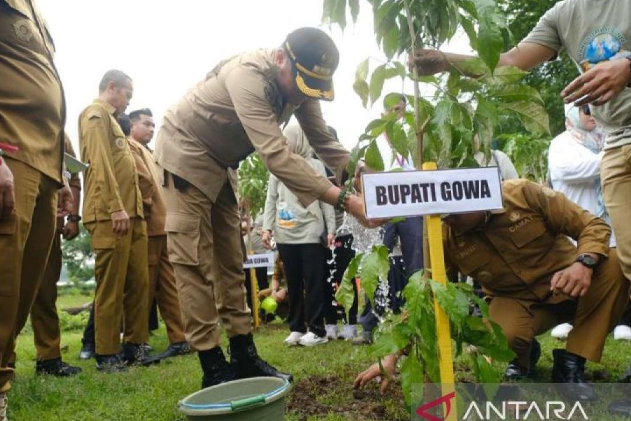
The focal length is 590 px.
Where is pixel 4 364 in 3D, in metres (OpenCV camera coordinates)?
(-1.15, 0.57, 2.17)

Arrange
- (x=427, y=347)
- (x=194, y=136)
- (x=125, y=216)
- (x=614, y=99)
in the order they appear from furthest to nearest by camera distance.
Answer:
(x=125, y=216) > (x=194, y=136) > (x=614, y=99) > (x=427, y=347)

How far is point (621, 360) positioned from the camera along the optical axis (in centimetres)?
340

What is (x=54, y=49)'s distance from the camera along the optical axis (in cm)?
239

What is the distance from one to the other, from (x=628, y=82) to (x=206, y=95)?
202 centimetres

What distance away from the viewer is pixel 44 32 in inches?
90.1

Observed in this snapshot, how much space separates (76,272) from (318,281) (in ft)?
64.1

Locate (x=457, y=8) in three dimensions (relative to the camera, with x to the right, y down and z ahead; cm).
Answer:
(49, -70, 205)

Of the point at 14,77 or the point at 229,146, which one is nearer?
the point at 14,77

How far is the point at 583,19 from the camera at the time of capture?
2.58 meters

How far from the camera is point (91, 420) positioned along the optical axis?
2827 millimetres

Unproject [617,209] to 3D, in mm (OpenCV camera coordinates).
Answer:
(1312, -4, 2585)

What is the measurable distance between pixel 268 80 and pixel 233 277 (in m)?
1.18

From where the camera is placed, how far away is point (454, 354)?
120 inches

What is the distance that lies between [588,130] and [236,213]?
275 cm

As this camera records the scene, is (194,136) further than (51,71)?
Yes

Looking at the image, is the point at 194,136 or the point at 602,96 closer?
the point at 602,96

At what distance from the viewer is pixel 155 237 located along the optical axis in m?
5.36

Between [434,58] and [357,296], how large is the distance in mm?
2891

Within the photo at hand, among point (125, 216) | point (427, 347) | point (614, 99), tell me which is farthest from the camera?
point (125, 216)

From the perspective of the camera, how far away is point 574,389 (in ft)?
8.71

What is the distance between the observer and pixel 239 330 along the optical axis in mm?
3357

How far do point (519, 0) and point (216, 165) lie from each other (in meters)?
19.4
